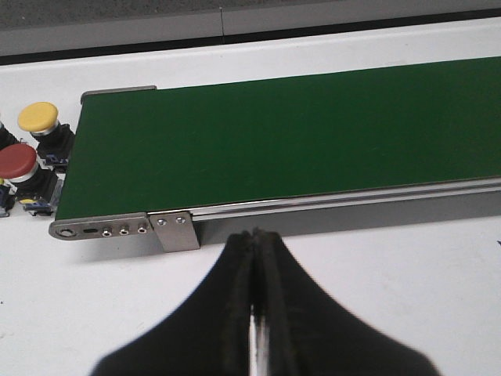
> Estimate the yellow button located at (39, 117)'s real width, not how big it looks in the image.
0.037 m
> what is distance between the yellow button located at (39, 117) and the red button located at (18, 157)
0.050 m
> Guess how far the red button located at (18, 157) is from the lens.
0.346 m
